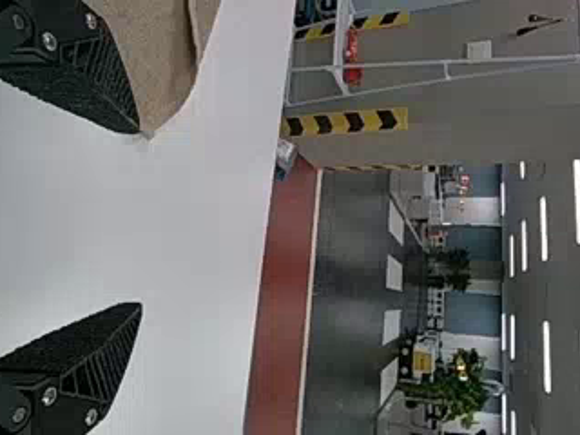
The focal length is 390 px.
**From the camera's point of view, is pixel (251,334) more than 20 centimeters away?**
Yes

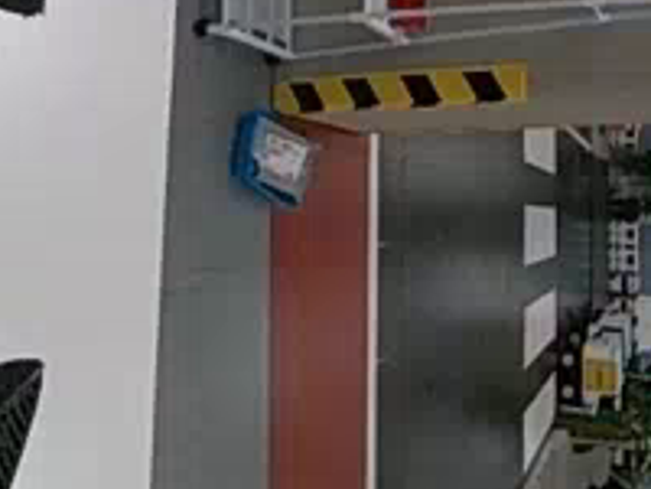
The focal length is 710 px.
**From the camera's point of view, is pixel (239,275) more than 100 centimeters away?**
Yes

